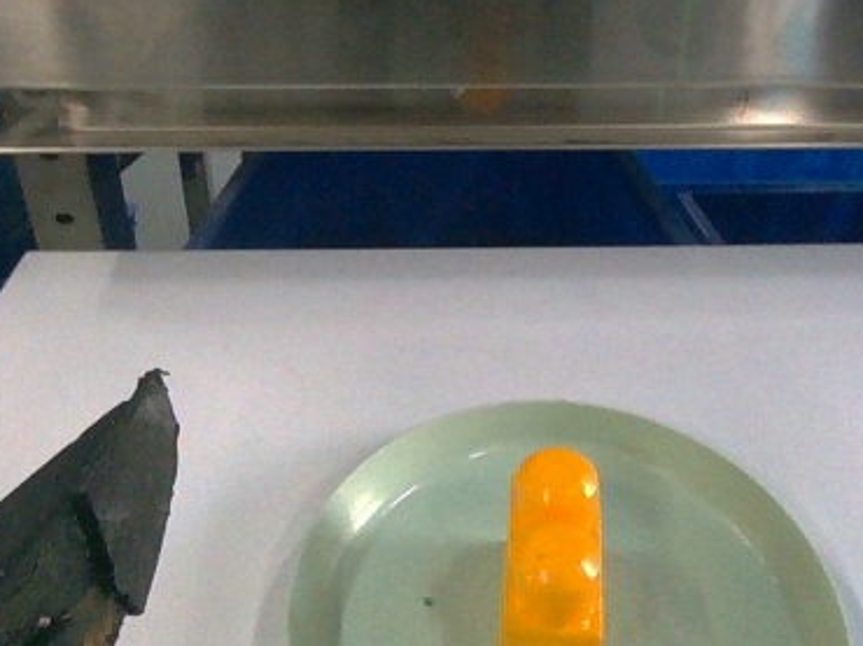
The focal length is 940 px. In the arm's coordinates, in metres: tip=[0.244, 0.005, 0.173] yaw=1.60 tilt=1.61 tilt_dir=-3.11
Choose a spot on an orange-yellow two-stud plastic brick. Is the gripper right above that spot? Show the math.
Orange-yellow two-stud plastic brick: pixel (556, 579)
Where the gripper would land: below the image
Error right in the image: about 0.019 m
Error up in the image: about 0.116 m
Image right, in the arm's axes = (cos(yaw), sin(yaw)) = (cos(1.60), sin(1.60)) = (-0.029, 1.000)
Image up, in the arm's axes = (-sin(yaw), cos(yaw)) = (-1.000, -0.029)
Move = error right * image right + error up * image up = 0.019 * (-0.029, 1.000) + 0.116 * (-1.000, -0.029) = (-0.117, 0.016) m
Target = tip + move = (0.244, 0.005) + (-0.117, 0.016) = (0.127, 0.021) m
Distance to move = sqrt((-0.117)^2 + 0.016^2) = 0.118 m
Lined up (within 0.02 m)? 0.118 >= 0.02, so no
